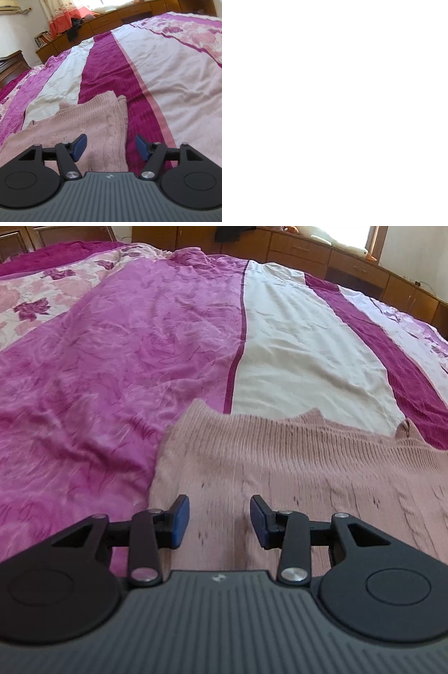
Query: Estimate the camera's range to the pale pink knitted sweater seen at x=302, y=468.
A: 9 in
B: 6 in
C: 3 in
Result: A
Query: Estimate the camera's range to the bedspread seen at x=95, y=364.
A: 11 in
B: 22 in
Result: A
Query: Estimate the camera's range to pixel x=46, y=451.
A: 8 in
B: 3 in
C: 5 in
Result: A
Query: Estimate the camera's range to pixel x=166, y=304.
A: 13 in
B: 18 in
Result: B
Query: Estimate the camera's range to pixel x=322, y=288.
A: 186 in
B: 109 in
C: 64 in
D: 37 in
Result: D
Query: Estimate the camera's range to pixel x=422, y=547.
A: 5 in
B: 13 in
C: 9 in
D: 7 in
Result: D
Query: Could you estimate how far pixel x=262, y=413 is from the camera?
A: 6 in
B: 17 in
C: 8 in
D: 12 in
Result: D
